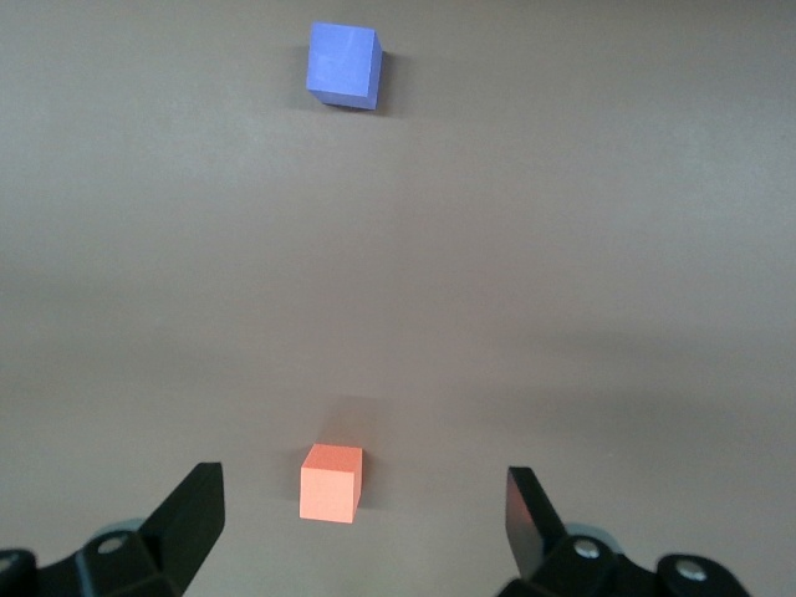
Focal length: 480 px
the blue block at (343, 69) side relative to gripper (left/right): left
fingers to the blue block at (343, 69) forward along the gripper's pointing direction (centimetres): 31.4
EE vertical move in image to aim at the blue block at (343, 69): up
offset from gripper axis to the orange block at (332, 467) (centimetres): 6.3 to the left; 17.1 down
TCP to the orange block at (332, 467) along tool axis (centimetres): 36.2
